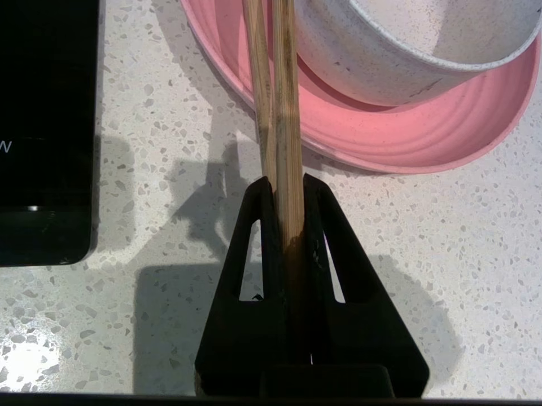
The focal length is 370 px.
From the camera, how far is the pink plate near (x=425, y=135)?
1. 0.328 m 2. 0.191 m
2.
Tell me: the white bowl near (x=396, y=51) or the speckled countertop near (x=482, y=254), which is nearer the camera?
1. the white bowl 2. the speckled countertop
1.
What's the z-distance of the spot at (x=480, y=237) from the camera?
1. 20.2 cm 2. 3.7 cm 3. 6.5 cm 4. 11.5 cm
1.
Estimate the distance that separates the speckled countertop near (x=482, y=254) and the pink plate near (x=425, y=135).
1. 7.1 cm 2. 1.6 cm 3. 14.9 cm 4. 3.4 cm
1.
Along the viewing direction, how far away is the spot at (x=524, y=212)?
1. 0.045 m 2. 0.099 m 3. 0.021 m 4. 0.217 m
4.
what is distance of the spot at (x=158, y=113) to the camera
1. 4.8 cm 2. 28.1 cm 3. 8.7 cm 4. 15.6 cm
4.
